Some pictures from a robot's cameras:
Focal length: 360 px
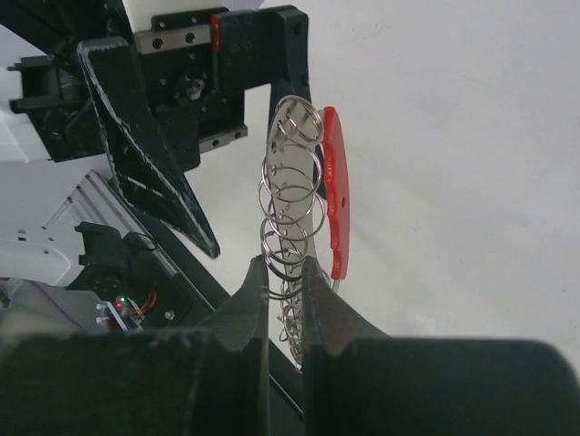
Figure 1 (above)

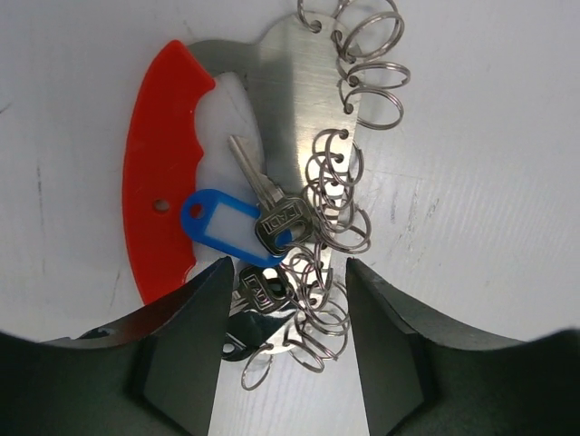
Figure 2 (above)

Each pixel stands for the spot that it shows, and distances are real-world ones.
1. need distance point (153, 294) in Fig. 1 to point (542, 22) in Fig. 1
About 670 millimeters.
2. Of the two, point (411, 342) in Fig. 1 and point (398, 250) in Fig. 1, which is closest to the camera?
Point (411, 342) in Fig. 1.
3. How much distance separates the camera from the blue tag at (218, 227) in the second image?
About 141 millimeters.
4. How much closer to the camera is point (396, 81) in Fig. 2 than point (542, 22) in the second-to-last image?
327 millimeters.
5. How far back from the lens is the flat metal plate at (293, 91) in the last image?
About 136 millimeters.
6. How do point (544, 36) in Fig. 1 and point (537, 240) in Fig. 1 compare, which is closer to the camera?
Point (537, 240) in Fig. 1.
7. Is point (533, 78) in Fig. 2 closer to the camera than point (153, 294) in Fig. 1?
Yep.
